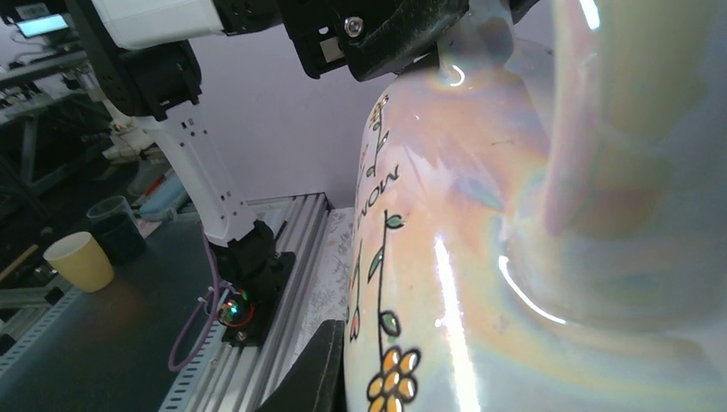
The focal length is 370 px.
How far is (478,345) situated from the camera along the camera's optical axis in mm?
60

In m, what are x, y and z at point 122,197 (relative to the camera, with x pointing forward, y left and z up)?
(0.852, 0.567, 0.027)

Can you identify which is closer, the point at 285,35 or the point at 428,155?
the point at 428,155

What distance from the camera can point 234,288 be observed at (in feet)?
1.928

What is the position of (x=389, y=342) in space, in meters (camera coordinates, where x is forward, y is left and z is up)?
(0.067, -0.004, -0.024)

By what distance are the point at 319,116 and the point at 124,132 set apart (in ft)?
3.132

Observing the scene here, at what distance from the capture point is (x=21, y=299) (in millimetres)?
751

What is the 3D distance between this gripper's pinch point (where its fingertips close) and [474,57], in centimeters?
8.9

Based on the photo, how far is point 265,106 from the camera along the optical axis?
0.758 metres

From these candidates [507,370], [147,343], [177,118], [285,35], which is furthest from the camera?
[285,35]

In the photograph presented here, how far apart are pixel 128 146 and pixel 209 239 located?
1054 millimetres

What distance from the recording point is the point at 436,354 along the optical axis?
2.42 inches

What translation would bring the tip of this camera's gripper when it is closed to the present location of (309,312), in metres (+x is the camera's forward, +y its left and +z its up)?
(0.490, 0.091, -0.130)

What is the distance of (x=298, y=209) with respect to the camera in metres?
0.839

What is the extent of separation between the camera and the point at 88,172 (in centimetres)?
322.3

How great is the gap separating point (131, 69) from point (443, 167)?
0.407m

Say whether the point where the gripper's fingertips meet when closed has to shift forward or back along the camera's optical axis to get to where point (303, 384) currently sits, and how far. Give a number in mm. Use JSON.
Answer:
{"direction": "back", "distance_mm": 34}

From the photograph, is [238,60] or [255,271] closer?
[255,271]

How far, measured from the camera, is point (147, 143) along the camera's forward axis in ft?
4.435

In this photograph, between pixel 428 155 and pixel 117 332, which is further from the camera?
pixel 117 332

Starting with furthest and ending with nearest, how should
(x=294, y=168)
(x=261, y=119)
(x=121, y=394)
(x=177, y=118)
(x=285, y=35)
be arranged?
(x=294, y=168) > (x=261, y=119) > (x=285, y=35) > (x=121, y=394) > (x=177, y=118)

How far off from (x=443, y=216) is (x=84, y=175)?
12.962 feet

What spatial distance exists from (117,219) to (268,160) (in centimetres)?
34.8

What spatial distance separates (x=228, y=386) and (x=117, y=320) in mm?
299

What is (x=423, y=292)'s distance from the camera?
2.75 inches

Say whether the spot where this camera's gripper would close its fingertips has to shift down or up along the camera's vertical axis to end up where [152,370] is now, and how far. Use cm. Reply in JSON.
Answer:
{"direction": "down", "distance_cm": 20.8}

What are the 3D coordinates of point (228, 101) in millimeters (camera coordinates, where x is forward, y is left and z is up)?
(761, 283, 223)
